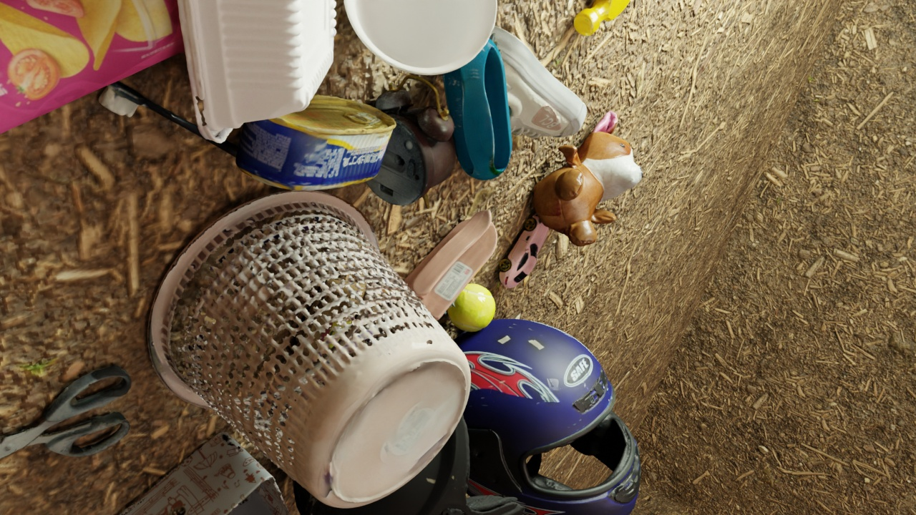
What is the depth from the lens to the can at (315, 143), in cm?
50.9
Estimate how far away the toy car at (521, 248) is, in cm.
98.7
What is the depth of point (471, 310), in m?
0.862
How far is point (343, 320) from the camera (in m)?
0.683
